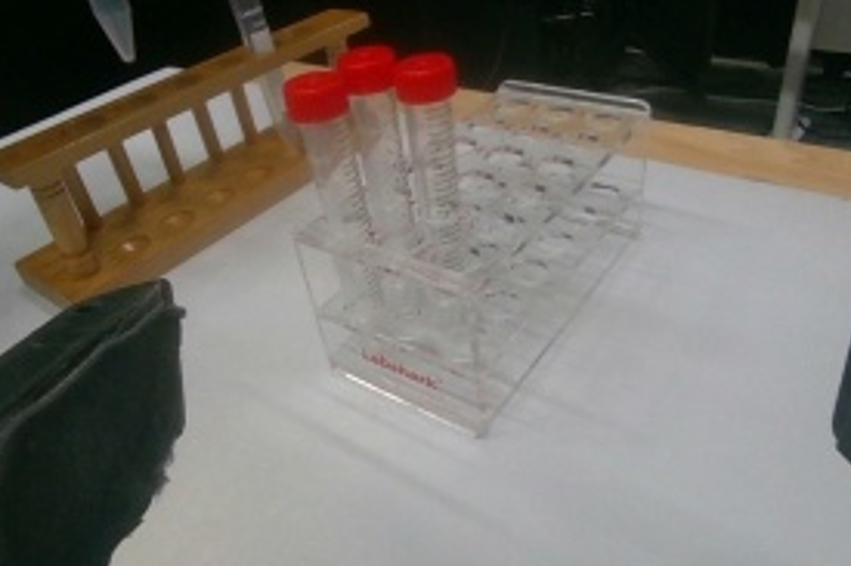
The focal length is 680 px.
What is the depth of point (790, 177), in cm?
41.8
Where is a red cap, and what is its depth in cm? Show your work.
Position in the image: (422, 72)
Endpoints: (394, 78), (456, 78)
Apparent span = 456 - 394 = 62 px
True span ≈ 2.0 cm
Distance = focal length × true span / apparent span = 680 × 2.0 / 62 = 21.9 cm
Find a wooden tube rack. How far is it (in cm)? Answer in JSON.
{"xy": [119, 245], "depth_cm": 36.9}
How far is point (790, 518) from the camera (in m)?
0.215
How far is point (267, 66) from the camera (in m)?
0.387
